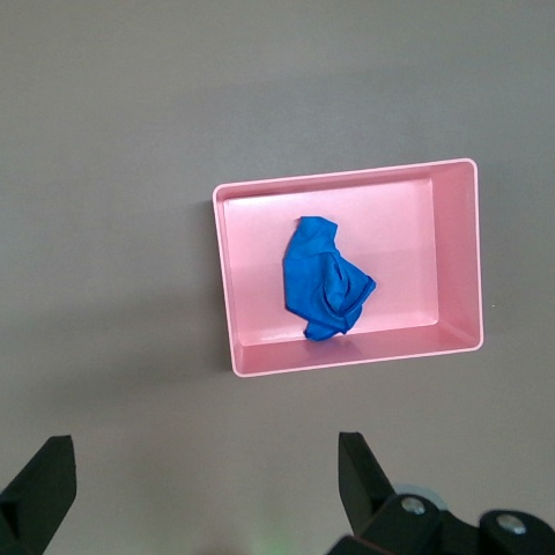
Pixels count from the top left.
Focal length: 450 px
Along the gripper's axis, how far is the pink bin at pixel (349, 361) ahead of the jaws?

39.7 cm

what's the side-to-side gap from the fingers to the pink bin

15.9 cm right

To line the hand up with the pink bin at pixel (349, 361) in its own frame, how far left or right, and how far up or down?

15.9 cm right / 9.1 cm down

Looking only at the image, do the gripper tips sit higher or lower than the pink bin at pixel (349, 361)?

lower

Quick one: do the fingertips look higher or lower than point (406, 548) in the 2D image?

higher

